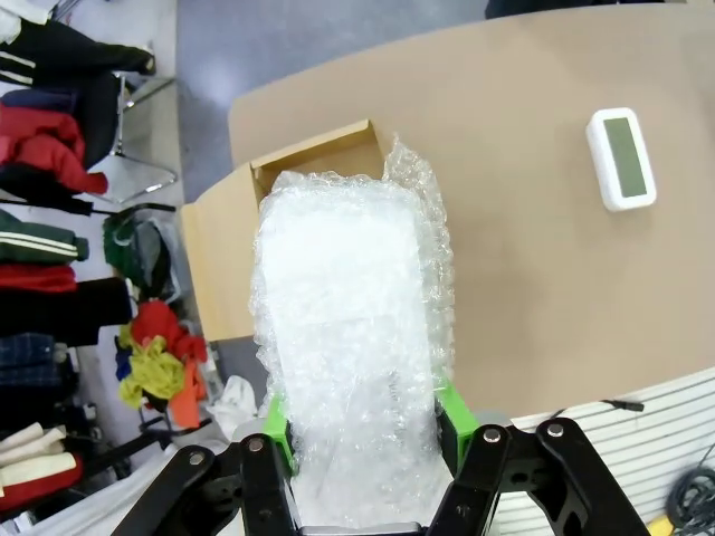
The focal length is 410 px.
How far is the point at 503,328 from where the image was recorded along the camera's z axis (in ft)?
1.784

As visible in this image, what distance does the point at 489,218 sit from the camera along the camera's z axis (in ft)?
1.783

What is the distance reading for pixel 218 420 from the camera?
166.6cm

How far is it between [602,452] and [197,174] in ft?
6.001

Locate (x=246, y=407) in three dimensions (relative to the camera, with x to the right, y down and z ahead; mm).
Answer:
(-516, 592, 1708)

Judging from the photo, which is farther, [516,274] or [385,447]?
[516,274]

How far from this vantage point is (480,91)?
53.7 cm

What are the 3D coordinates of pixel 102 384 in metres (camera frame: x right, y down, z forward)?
(-1.505, 0.638, 1.965)

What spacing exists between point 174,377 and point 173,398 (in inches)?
4.18

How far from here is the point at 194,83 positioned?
1.743 m

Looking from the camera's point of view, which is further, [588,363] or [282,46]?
[282,46]

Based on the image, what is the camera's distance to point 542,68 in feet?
1.667

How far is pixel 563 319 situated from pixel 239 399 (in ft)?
5.053

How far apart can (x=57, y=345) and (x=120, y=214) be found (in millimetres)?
771

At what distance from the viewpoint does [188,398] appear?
154.9 cm

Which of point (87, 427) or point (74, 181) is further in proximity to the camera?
point (87, 427)

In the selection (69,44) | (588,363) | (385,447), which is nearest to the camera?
(385,447)

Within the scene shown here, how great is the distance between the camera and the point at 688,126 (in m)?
0.443

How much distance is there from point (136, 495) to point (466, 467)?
1.824 m

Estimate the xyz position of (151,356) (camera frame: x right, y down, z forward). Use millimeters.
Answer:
(-863, 337, 1496)

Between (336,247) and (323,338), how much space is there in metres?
0.027

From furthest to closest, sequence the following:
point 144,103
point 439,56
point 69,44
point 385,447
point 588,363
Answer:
point 144,103, point 69,44, point 439,56, point 588,363, point 385,447

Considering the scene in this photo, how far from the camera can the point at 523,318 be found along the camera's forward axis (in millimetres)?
535
